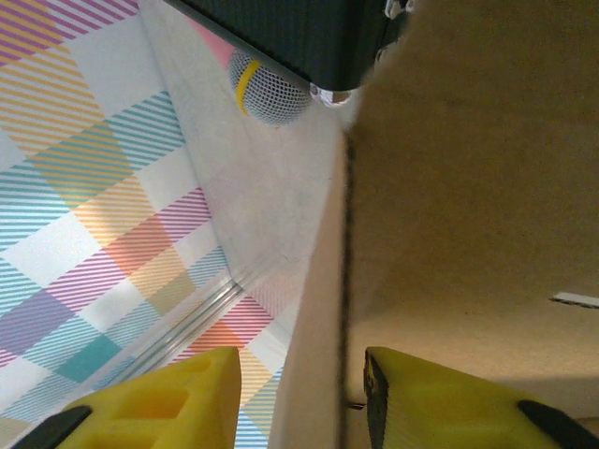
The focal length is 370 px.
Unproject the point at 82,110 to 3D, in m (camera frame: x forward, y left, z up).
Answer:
(0.383, 0.223, 0.121)

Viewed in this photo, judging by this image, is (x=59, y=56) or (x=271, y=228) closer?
(x=59, y=56)

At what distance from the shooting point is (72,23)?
0.331 meters

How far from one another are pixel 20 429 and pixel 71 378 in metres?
0.107

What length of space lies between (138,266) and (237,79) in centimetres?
45.8

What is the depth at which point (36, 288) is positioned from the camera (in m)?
0.473

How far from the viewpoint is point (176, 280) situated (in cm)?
69.0

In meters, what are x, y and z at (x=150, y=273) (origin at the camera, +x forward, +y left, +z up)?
(0.623, 0.246, -0.081)

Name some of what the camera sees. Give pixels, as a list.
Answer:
- yellow band (245, 82)

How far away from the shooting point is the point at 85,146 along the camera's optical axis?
40.9 cm

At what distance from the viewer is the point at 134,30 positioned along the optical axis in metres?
0.371

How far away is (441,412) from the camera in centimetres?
6.6

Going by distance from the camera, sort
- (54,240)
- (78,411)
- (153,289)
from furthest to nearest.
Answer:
(153,289) → (54,240) → (78,411)

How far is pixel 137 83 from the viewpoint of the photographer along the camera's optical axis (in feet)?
1.339

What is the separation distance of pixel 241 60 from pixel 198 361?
18.1cm

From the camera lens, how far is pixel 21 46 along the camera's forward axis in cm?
31.5

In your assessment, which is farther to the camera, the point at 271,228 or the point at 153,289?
the point at 153,289

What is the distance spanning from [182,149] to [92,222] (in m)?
0.153
